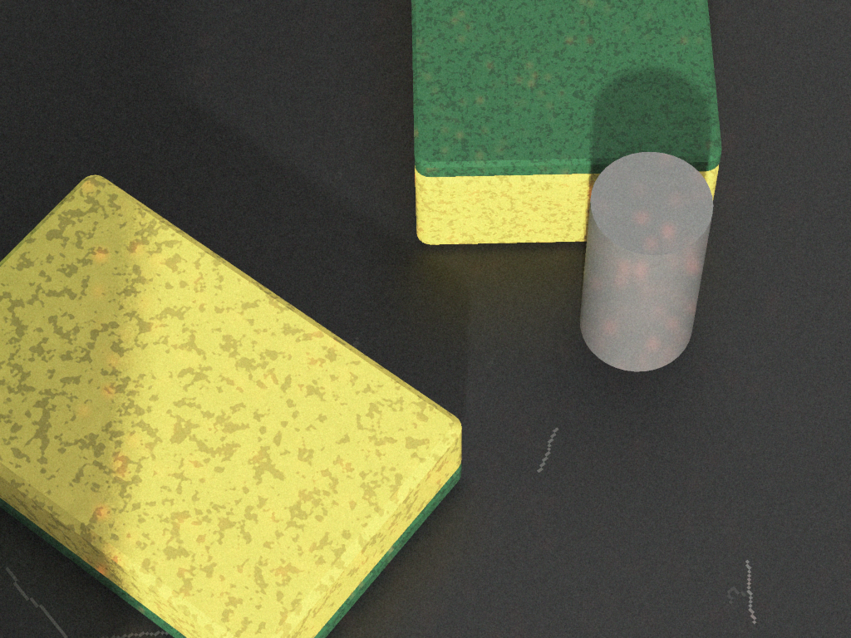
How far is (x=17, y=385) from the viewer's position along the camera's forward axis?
539mm

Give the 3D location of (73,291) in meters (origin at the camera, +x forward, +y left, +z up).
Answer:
(0.551, 0.081, 0.006)

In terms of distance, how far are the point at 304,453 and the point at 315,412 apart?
0.010 meters

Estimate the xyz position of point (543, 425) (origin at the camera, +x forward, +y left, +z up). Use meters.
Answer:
(0.561, -0.028, -0.025)

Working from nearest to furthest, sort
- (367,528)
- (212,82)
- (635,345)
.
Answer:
1. (367,528)
2. (635,345)
3. (212,82)

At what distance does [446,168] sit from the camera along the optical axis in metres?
0.554

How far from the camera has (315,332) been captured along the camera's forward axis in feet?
1.786

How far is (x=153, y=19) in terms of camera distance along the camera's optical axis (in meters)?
0.621

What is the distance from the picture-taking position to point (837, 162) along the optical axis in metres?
0.597

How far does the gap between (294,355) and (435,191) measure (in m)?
0.054

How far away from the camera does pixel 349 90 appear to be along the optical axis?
609mm

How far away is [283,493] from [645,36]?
0.143 metres

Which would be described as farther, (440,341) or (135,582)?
(440,341)

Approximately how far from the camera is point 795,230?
23.11 inches

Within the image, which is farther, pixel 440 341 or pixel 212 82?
pixel 212 82

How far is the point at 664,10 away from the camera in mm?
575

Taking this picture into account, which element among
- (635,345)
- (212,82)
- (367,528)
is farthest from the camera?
(212,82)

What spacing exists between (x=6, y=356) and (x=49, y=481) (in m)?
0.034

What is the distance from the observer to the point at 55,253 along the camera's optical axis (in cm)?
55.6

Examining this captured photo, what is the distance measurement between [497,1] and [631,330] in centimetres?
8.9

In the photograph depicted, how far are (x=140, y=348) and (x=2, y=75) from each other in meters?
0.108

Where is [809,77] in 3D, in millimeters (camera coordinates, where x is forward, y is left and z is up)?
(610, -98, 62)
